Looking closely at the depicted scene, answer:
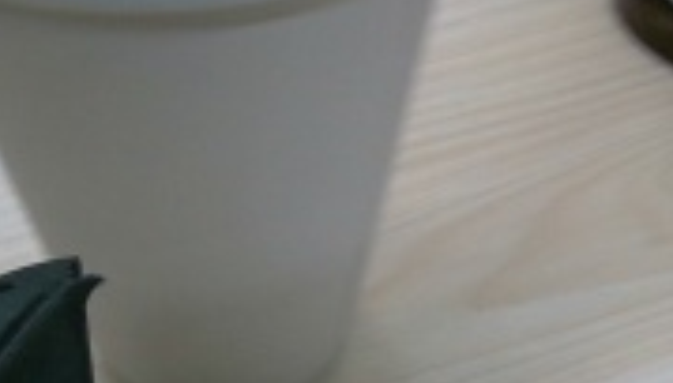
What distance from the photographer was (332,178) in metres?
0.129

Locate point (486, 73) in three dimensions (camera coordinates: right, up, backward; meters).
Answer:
(0.049, 0.039, -0.271)

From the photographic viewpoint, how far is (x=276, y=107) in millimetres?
109

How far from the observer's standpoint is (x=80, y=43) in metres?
0.098

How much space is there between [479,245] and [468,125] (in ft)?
0.169

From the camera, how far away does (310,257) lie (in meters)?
0.141

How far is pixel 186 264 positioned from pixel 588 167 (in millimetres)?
144

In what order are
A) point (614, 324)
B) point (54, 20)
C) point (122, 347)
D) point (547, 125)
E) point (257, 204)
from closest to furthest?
1. point (54, 20)
2. point (257, 204)
3. point (122, 347)
4. point (614, 324)
5. point (547, 125)

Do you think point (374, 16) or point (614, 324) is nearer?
point (374, 16)

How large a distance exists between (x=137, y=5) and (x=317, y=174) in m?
0.042

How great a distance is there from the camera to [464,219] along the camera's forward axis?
0.218 metres

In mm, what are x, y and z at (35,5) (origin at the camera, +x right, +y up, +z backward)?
(-34, 21, -94)

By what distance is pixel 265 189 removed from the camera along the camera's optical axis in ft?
0.397

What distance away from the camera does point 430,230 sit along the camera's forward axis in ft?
0.703

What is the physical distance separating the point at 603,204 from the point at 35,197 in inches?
6.04

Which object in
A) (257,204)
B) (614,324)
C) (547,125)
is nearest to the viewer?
(257,204)

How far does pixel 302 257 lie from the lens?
0.457ft

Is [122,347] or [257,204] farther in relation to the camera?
[122,347]

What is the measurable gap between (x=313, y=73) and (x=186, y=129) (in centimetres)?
1.8

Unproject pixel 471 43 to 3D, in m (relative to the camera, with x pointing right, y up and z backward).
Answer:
(0.047, 0.051, -0.285)

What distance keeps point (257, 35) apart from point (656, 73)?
21.0 centimetres

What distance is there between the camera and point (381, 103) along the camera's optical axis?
0.415ft
